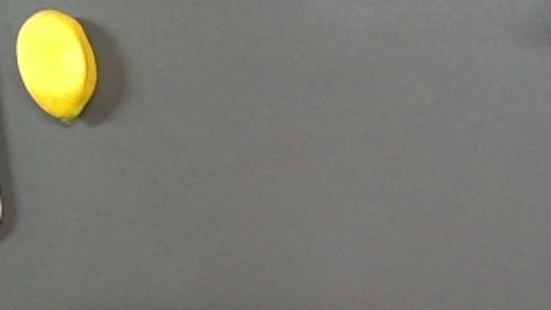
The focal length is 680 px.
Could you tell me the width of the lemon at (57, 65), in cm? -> 5.9 centimetres
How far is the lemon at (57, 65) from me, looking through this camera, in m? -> 0.528 metres
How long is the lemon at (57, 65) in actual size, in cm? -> 8.5 centimetres
